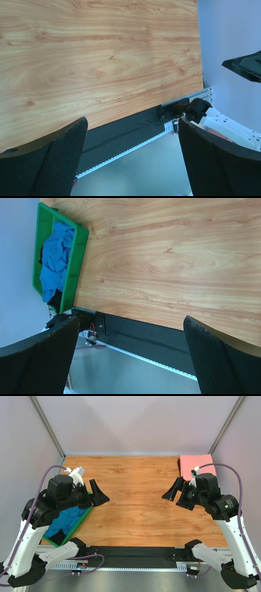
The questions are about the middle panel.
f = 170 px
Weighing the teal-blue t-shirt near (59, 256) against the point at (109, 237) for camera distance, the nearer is the point at (109, 237).
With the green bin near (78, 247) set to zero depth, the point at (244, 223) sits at -10.6 inches.
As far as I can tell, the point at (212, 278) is 14.9 inches from the camera.
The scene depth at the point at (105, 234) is 21.5 inches.
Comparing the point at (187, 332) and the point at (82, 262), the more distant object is the point at (82, 262).
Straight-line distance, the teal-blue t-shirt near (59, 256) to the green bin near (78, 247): 4.2 inches.
